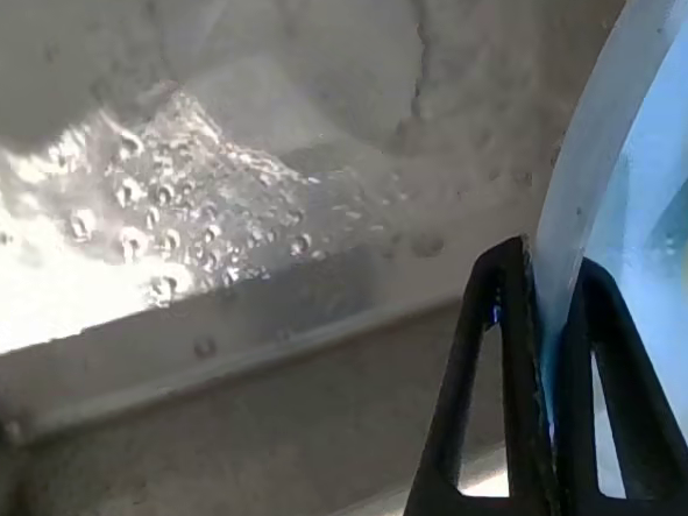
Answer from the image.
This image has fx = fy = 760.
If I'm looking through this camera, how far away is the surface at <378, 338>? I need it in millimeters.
roughly 473 mm
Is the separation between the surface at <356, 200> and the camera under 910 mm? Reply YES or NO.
YES
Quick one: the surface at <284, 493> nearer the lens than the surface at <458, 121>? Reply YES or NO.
YES
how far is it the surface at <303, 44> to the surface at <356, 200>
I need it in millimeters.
roughly 94 mm
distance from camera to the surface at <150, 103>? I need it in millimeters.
roughly 433 mm
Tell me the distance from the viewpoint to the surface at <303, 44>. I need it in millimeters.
roughly 453 mm
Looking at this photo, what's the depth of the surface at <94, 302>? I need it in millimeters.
roughly 429 mm
